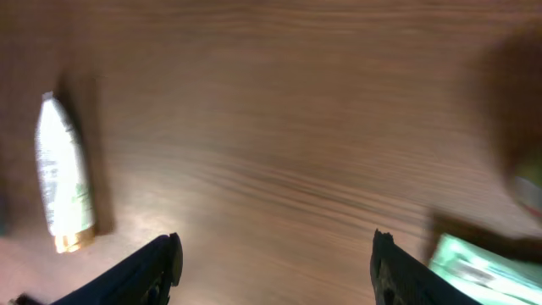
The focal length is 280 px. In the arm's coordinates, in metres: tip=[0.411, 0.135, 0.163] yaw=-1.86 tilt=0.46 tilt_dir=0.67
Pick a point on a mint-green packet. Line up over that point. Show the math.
Mint-green packet: at (500, 280)
Spot straight below the gripper: (339, 160)
Gap right in the picture ≈ 0.119 m
Gap up in the picture ≈ -0.072 m
Picture right, in the arm's axes = (cos(yaw), sin(yaw)) = (cos(-1.86), sin(-1.86)) = (-0.285, -0.958)
Picture up, in the arm's axes = (-sin(yaw), cos(yaw)) = (0.958, -0.285)
Move = gap right × picture right + gap up × picture up = 0.119 × (-0.285, -0.958) + (-0.072) × (0.958, -0.285) = (-0.103, -0.093) m
Goal = tip + move = (0.411, 0.135) + (-0.103, -0.093) = (0.308, 0.042) m
Length of the move = √((-0.103)² + (-0.093)²) = 0.139 m
Lined up before moving (within 0.02 m)? 0.139 ≥ 0.02, so no
